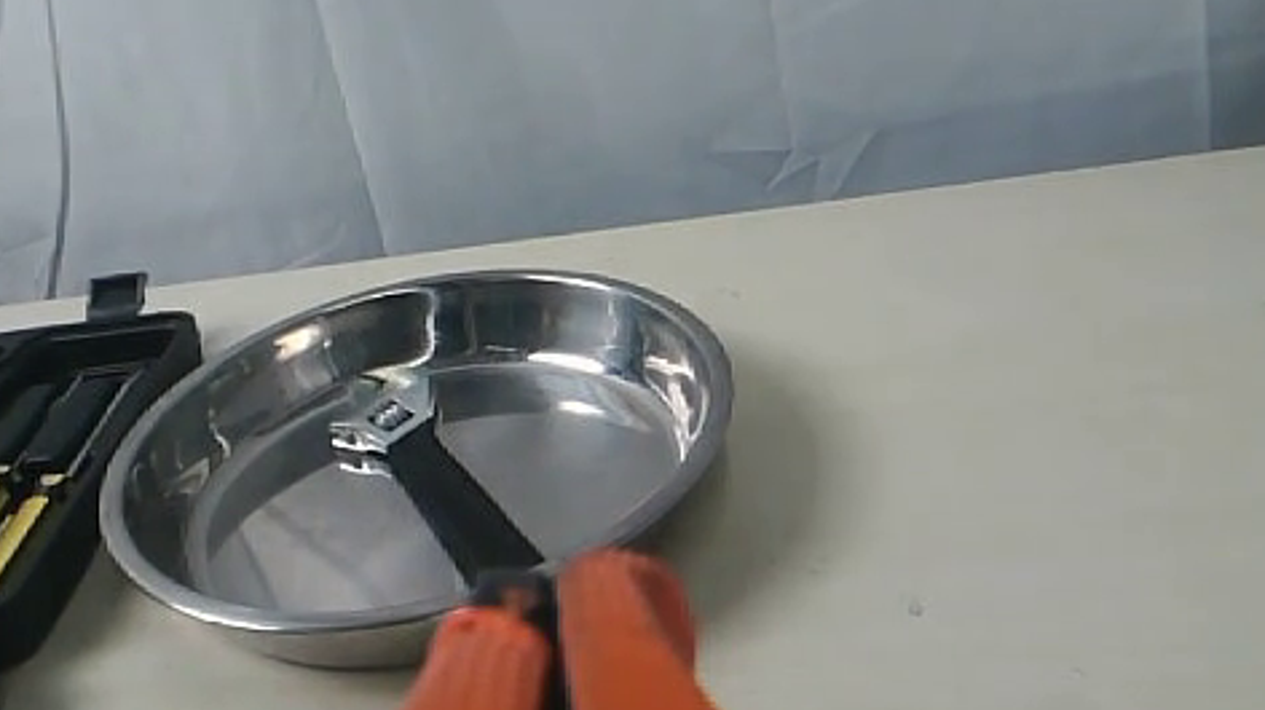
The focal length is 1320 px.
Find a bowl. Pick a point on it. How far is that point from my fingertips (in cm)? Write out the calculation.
Where the fingertips would meet: pixel (556, 660), depth ≈ 12.0 cm
Bowl: pixel (607, 395), depth ≈ 54.3 cm
Ahead = object depth − fingertip depth = 54.3 − 12.0 = 42.3 cm
Right of the fingertips ≈ 1.9 cm
Down from the fingertips ≈ 0.3 cm
Straight-line distance = √(ahead² + right² + down²) = √(42.3² + 1.9² + 0.3²) = 42.3 cm
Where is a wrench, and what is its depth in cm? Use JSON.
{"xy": [430, 478], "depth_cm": 51.1}
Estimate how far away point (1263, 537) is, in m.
0.406
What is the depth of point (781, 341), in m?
0.557
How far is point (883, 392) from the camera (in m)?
0.510
